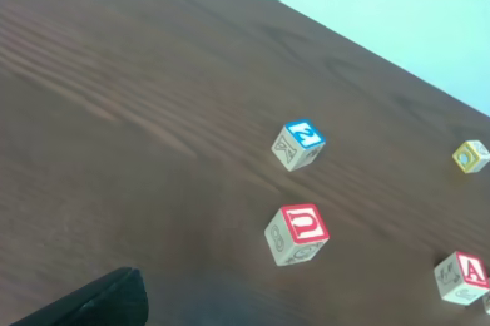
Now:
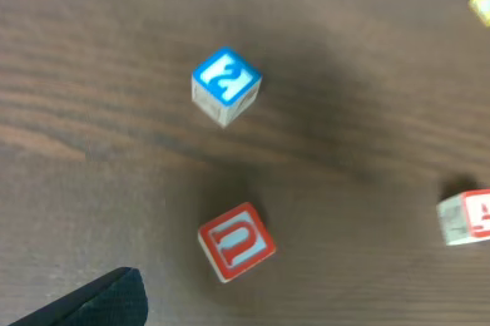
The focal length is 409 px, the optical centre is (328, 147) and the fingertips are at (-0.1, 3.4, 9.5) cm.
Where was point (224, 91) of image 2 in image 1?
[303, 140]
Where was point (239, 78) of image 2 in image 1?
[312, 137]
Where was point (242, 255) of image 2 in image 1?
[307, 233]
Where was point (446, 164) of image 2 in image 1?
[438, 246]
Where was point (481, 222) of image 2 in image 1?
[470, 274]
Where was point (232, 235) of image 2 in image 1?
[301, 219]
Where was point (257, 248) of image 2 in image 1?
[317, 233]
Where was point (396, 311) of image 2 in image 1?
out of view
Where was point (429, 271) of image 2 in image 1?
[427, 312]
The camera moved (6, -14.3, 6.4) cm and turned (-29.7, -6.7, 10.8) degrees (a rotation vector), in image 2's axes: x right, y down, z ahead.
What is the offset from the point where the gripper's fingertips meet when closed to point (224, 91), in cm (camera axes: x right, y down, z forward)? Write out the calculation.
Same point in image 1: (303, 140)
Lens distortion: small
Corrected for the turn = (303, 140) rotated by (29.7, 6.7, -10.8) degrees = (328, -93)
Parallax in y = -93 − 91 = -184 px
Pixels from centre = -93 − 147 = -240 px
Depth = (focal length × move down − pixels from centre × move ahead) / parallax = (409 × (-14.3) − (-240) × 6.4) / (-184) = (-5848.7 − (-1536)) / (-184) = -4312.7 / (-184) = 23.4 cm
Right of the camera = (x − centre x) × depth / focal length = (224 − 328) × 23.4 / 409 = -6.0 cm
Down from the camera = (y − centre y) × depth / focal length = (91 − 147) × 23.4 / 409 = -3.2 cm
Offset = (right, down, depth) − fingertips = (-6.0, -3.2, 23.4) − (-0.1, 3.4, 9.5) = (-5.9, -6.6, 13.9) cm
Between the fingers? no
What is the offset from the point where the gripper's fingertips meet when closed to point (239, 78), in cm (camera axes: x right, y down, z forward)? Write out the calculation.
Same point in image 1: (312, 137)
Lens distortion: small
Corrected for the turn = (312, 137) rotated by (29.7, 6.7, -10.8) degrees = (338, -100)
Parallax in y = -100 − 78 = -178 px
Pixels from centre = -100 − 147 = -247 px
Depth = (focal length × move down − pixels from centre × move ahead) / parallax = (409 × (-14.3) − (-247) × 6.4) / (-178) = (-5848.7 − (-1580.8)) / (-178) = -4267.9 / (-178) = 24.0 cm
Right of the camera = (x − centre x) × depth / focal length = (239 − 328) × 24.0 / 409 = -5.2 cm
Down from the camera = (y − centre y) × depth / focal length = (78 − 147) × 24.0 / 409 = -4.0 cm
Offset = (right, down, depth) − fingertips = (-5.2, -4.0, 24.0) − (-0.1, 3.4, 9.5) = (-5.1, -7.4, 14.5) cm
Between the fingers? no
